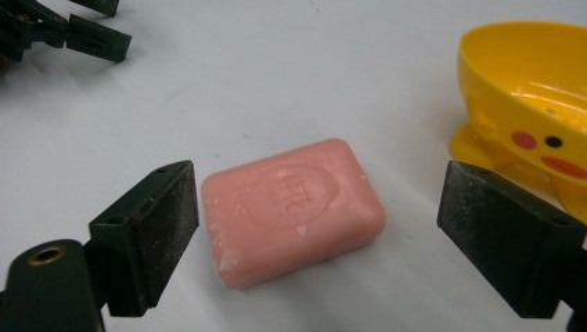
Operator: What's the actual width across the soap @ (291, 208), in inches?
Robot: Around 2.1 inches
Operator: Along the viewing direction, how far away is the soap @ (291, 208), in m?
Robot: Around 0.132 metres
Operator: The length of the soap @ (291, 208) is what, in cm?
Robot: Around 7.4 centimetres
